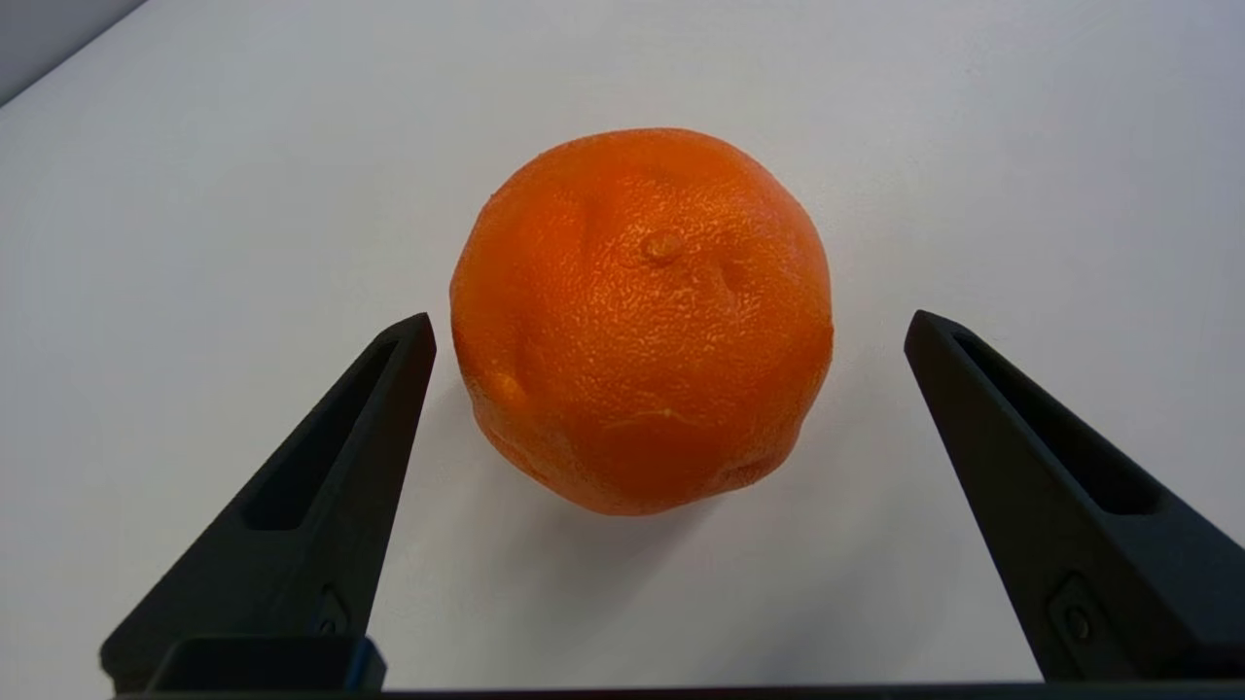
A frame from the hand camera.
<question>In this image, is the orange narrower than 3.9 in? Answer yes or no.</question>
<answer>yes</answer>
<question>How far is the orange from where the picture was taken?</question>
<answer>3.7 in</answer>
